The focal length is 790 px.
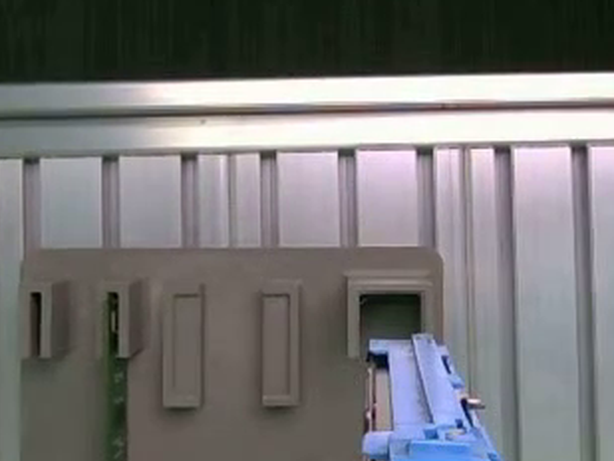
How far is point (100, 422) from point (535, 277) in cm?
22.6

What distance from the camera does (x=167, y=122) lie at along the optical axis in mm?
400

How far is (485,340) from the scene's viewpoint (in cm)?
39.6

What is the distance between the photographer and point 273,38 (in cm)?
119.7

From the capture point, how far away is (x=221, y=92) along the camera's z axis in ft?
1.30

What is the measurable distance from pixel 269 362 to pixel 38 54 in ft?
3.23

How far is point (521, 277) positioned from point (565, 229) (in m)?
0.03

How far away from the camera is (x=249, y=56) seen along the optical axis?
120.1 cm

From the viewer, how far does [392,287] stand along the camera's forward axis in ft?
1.19

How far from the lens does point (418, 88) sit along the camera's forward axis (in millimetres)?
393

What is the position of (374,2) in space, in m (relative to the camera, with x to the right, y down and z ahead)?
(0.104, -0.350, 1.185)

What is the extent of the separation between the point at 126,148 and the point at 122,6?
2.904ft

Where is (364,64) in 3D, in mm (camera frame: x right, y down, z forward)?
(89, -255, 1190)

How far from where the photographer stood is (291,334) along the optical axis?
0.38 meters

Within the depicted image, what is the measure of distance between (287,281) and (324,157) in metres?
0.07

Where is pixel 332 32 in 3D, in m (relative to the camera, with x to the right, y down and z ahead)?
(0.040, -0.304, 1.191)

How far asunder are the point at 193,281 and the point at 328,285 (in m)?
0.07

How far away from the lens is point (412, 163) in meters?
0.40
